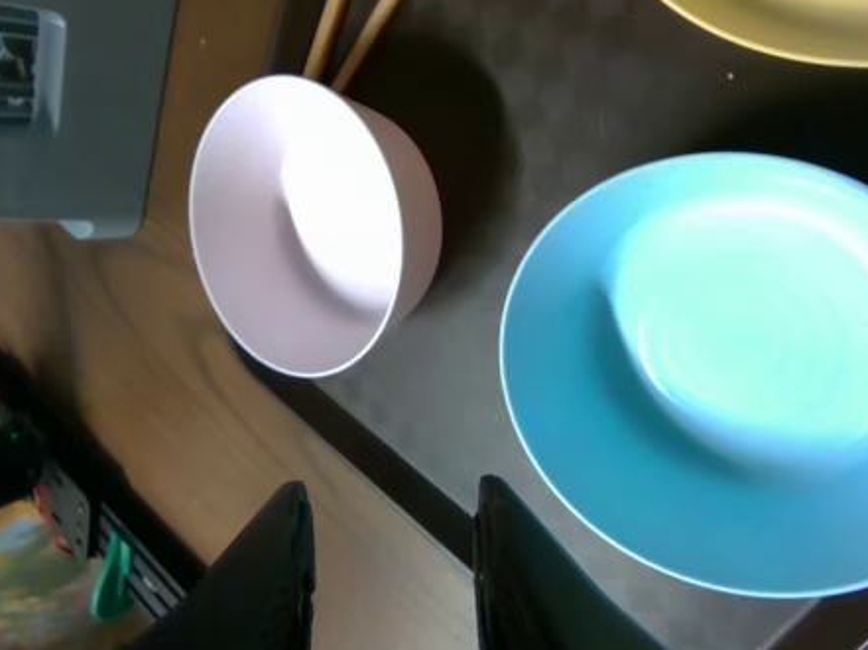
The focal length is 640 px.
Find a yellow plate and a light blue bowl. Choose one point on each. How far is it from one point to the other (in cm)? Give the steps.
Yellow plate: pixel (829, 6), depth ≈ 17.0 cm
Light blue bowl: pixel (760, 373), depth ≈ 19.9 cm
Difference in the image plane ≈ 10.2 cm
Depth difference = 19.9 - 17.0 = 2.9 cm
Distance = √(difference in the image plane² + depth difference²) = √(10.2² + 2.9²) = 10.6 cm
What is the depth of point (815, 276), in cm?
18.5
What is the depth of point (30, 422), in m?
0.524
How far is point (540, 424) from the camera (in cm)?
20.8
